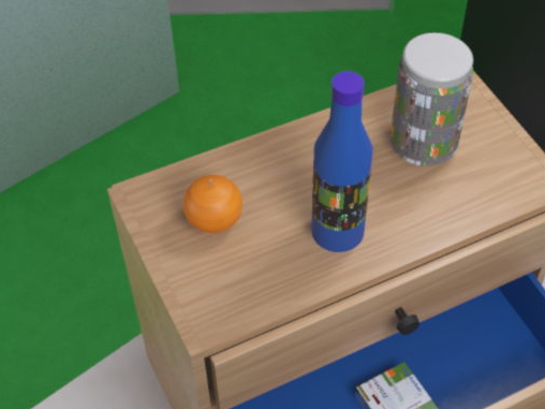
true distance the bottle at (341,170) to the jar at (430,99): 16.1 cm
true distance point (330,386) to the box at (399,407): 9.9 cm
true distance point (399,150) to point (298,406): 35.2 cm
